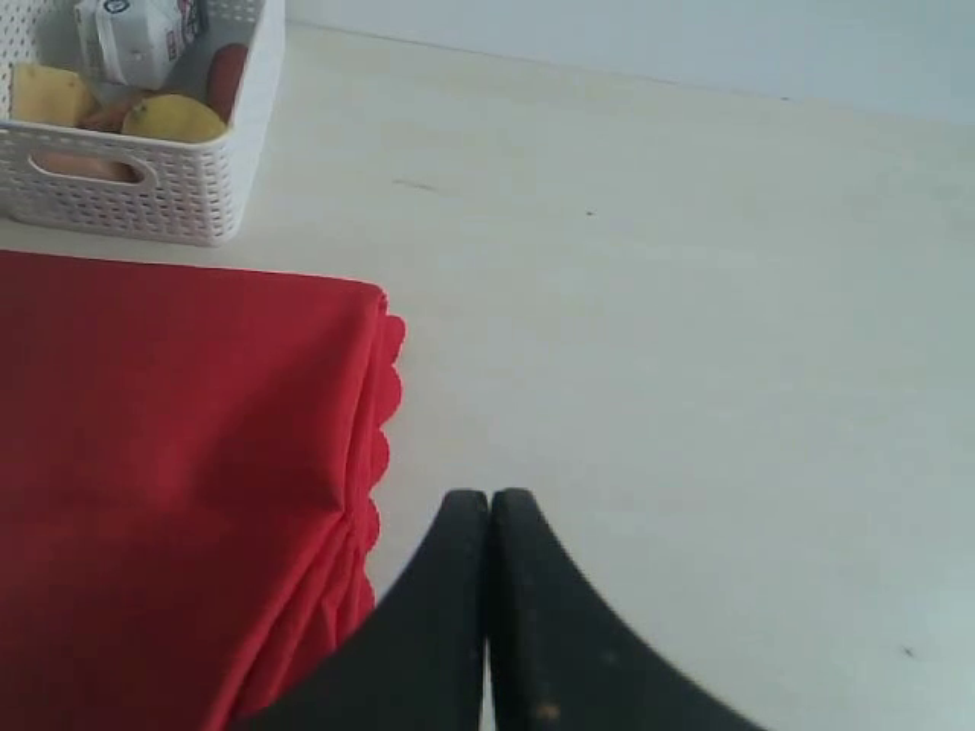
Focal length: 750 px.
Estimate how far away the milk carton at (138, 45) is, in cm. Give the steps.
Physical size ≈ 6.5 cm
Opposite edges: (81, 45), (189, 45)
Size in pixels = 189 − 81 = 108 px
Depth = focal length × physical size ÷ size in pixels = 750 × 6.5 ÷ 108 = 45.1 cm
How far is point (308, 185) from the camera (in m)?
0.495
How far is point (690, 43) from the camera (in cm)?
56.3
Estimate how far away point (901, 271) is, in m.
0.528
